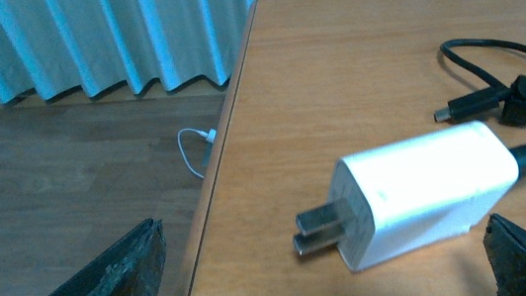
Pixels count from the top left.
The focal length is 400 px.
Must the jaws be moved left so they line up with the small white plug at (402, 196)?
no
